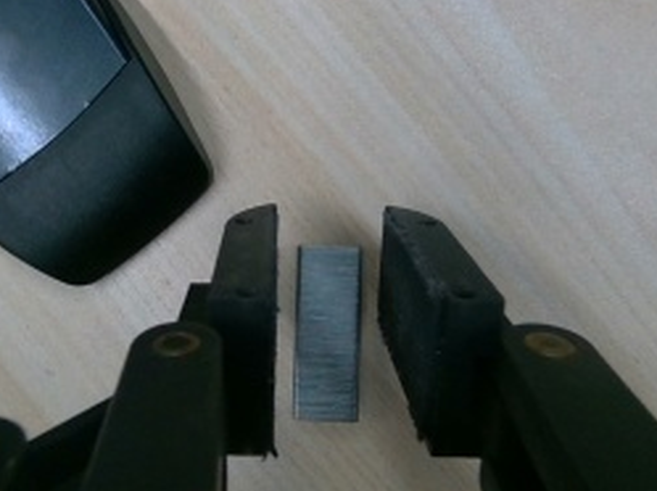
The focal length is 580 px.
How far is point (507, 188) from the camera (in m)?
0.117
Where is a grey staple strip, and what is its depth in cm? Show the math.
Pixel: (325, 341)
Endpoints: (325, 421), (329, 247)
Size in the image = √((329 - 325)² + (421 - 247)²) = 174 px
Actual size ≈ 2.8 cm
Distance from the camera = focal length × actual size / size in the image = 580 × 2.8 / 174 = 9.3 cm
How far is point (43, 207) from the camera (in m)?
0.112
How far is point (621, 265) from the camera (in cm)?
11.5
